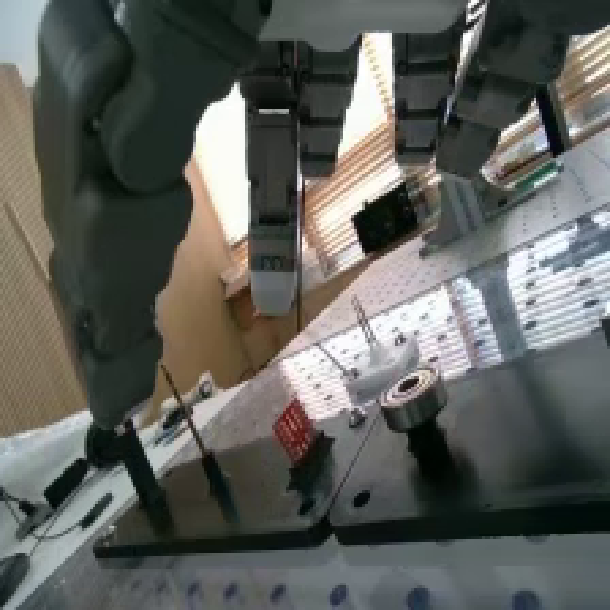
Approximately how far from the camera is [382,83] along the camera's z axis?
2.60 metres

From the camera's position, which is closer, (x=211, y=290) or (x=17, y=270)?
(x=17, y=270)

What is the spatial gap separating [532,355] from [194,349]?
10.440ft

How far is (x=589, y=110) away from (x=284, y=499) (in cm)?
255.6

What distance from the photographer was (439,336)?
237mm

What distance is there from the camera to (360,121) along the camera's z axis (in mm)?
2813

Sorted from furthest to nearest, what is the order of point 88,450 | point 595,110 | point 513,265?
point 595,110
point 88,450
point 513,265

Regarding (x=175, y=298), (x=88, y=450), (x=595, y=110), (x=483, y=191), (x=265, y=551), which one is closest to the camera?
(x=265, y=551)

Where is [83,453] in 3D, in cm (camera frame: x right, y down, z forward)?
(-57.6, 28.8, 94.4)

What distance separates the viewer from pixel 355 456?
0.16m

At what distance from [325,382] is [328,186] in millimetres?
2845

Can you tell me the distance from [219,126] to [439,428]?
3822 mm

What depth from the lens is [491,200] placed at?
47.5 centimetres

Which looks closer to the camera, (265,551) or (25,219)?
(265,551)

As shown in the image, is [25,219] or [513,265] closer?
[513,265]

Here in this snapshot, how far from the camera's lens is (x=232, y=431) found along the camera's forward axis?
0.32 meters

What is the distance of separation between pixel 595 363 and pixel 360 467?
8.4 centimetres

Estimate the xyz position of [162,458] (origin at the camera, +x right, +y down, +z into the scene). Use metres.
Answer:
(-0.277, 0.220, 0.699)

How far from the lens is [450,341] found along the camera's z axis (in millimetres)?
220

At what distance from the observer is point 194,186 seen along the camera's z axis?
367.3 centimetres

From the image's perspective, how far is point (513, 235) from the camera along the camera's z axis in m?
0.35

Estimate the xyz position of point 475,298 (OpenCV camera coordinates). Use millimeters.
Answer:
(116, -3, 259)

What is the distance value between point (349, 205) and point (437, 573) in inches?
116.69
